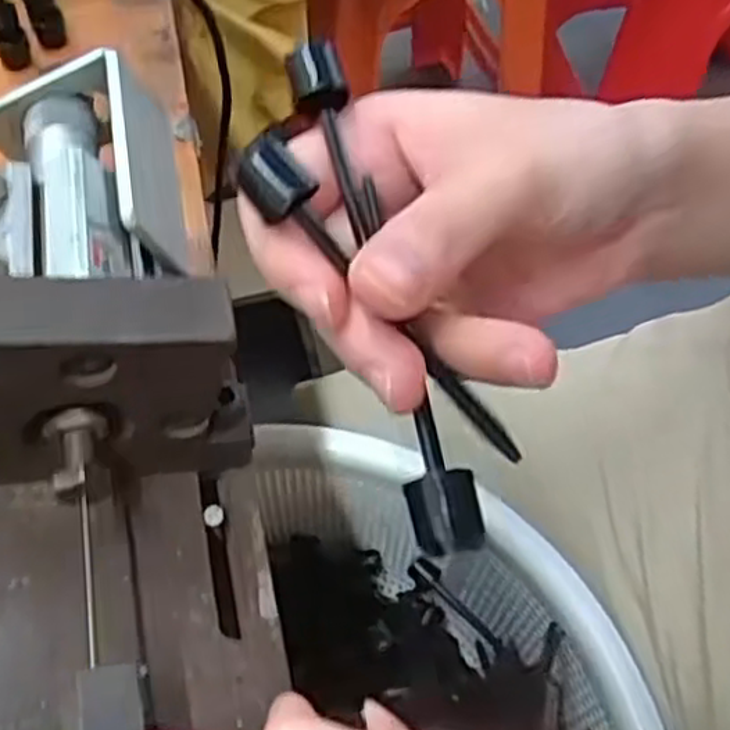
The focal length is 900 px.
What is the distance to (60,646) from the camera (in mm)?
237

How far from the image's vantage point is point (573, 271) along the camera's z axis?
0.801ft

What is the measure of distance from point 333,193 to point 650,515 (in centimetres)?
29.3

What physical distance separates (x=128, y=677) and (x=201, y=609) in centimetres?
4.6

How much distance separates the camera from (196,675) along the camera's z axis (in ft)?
0.799

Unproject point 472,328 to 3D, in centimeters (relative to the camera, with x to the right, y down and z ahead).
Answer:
(2.3, -0.8, 19.5)

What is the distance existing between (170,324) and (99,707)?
0.280ft

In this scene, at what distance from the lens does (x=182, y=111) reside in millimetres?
390

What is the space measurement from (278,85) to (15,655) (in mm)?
659

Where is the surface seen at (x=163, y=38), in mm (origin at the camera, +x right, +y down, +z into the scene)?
(-97, -156, 411)

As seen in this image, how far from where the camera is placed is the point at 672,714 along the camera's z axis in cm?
42.4

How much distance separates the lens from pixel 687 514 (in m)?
0.448

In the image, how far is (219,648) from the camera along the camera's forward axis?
249 mm

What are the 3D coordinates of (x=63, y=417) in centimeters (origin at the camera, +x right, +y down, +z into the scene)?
(-7.8, 1.3, 23.1)

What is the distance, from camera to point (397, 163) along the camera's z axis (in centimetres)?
22.7

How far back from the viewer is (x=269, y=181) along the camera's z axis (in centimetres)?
19.0

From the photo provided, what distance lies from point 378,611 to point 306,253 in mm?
370

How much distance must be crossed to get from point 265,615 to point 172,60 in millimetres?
261
